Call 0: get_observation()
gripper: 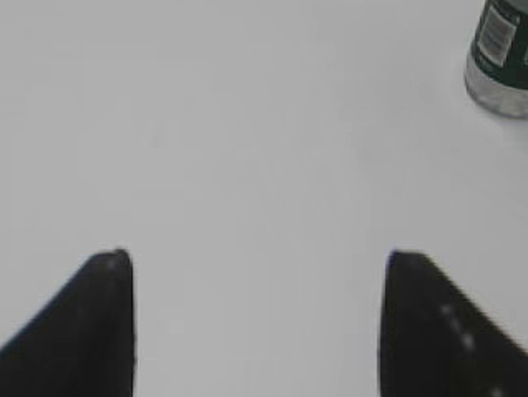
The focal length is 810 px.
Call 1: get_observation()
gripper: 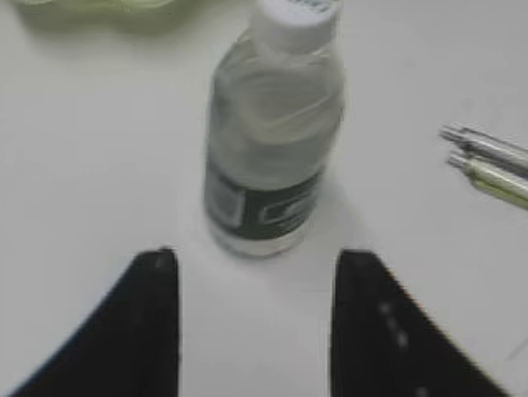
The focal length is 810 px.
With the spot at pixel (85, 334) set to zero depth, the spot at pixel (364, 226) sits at 13 inches.
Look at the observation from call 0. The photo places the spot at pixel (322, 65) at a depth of 19 inches.
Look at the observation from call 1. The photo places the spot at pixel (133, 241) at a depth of 17 inches.
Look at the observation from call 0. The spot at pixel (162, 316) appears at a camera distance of 15 inches.
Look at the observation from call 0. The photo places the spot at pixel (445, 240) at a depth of 17 inches.
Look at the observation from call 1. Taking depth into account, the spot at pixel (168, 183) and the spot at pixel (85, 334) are 14 inches apart.
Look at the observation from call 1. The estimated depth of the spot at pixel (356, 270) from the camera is 4 inches.
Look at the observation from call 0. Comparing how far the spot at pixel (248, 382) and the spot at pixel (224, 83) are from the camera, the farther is the spot at pixel (224, 83).
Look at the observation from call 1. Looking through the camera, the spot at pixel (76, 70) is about 19 inches away.
